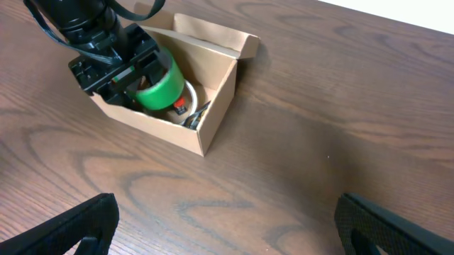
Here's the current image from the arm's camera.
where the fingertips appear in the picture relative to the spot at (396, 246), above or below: above
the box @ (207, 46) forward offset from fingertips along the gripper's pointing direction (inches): 12
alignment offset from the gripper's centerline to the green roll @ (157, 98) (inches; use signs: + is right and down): (-4, 1)
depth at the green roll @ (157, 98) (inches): 13
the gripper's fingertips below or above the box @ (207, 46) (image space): below
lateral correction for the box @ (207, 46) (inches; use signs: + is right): -1
